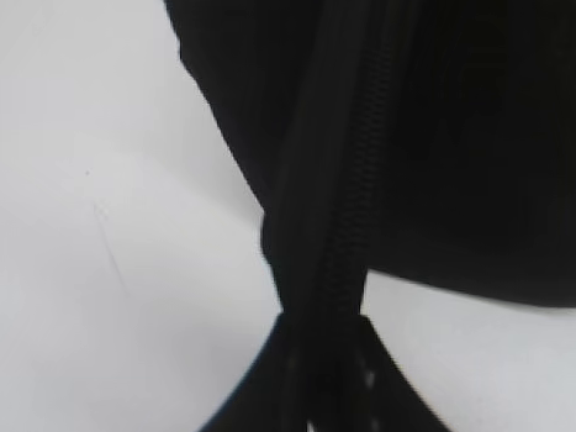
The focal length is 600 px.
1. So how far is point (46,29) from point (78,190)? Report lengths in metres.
0.127m
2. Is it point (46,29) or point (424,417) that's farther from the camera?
Looks like point (46,29).
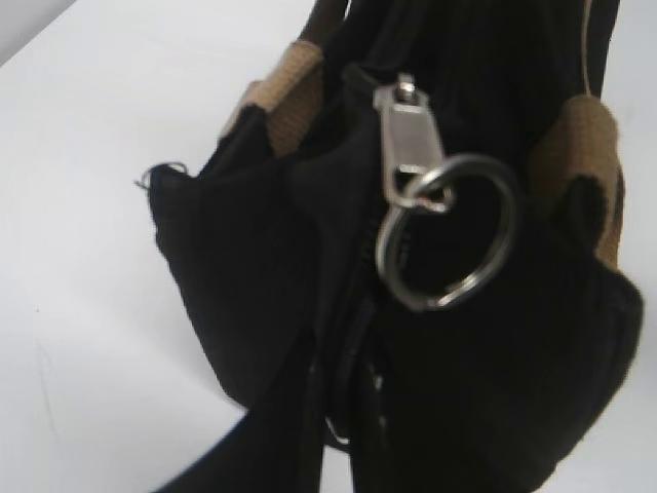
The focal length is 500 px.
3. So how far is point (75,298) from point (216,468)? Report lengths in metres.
0.292m
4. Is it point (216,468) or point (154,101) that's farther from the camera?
Looks like point (154,101).
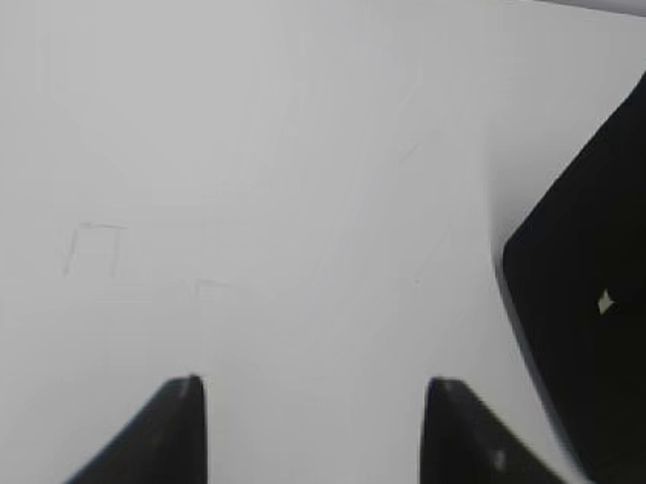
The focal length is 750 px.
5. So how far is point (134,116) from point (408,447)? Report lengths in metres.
0.316m
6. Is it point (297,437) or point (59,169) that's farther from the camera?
Looks like point (59,169).
